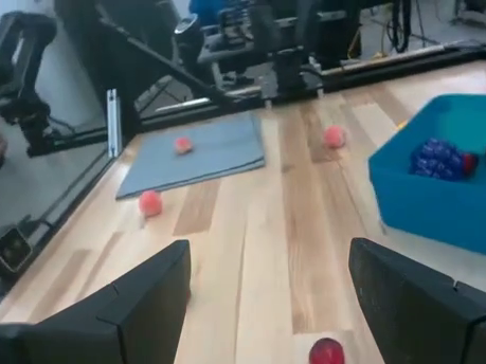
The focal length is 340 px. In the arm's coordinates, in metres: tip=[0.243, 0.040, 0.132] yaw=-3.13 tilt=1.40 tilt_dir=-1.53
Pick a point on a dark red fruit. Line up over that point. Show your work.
Dark red fruit: at (325, 358)
Spot straight below the gripper: below the image
Error right in the image ≈ 0.018 m
Error up in the image ≈ 0.050 m
Image right, in the arm's axes = (cos(yaw), sin(yaw)) = (cos(-3.13), sin(-3.13)) = (-1.000, -0.012)
Image up, in the arm's axes = (-sin(yaw), cos(yaw)) = (0.012, -1.000)
Move = error right × image right + error up × image up = 0.018 × (-1.000, -0.012) + 0.050 × (0.012, -1.000) = (-0.017, -0.050) m
Goal = tip + move = (0.243, 0.040) + (-0.017, -0.050) = (0.226, -0.010) m
Length of the move = √((-0.017)² + (-0.050)²) = 0.053 m
Already lined up (within 0.02 m)? 0.053 ≥ 0.02, so no
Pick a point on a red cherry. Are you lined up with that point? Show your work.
Red cherry: at (471, 159)
Spot straight below the gripper: below the image
Error right in the image ≈ 0.211 m
Error up in the image ≈ 0.237 m
Image right, in the arm's axes = (cos(yaw), sin(yaw)) = (cos(-3.13), sin(-3.13)) = (-1.000, -0.012)
Image up, in the arm's axes = (-sin(yaw), cos(yaw)) = (0.012, -1.000)
Move = error right × image right + error up × image up = 0.211 × (-1.000, -0.012) + 0.237 × (0.012, -1.000) = (-0.208, -0.240) m
Goal = tip + move = (0.243, 0.040) + (-0.208, -0.240) = (0.035, -0.200) m
Length of the move = √((-0.208)² + (-0.240)²) = 0.318 m
Lined up (within 0.02 m)? 0.318 ≥ 0.02, so no
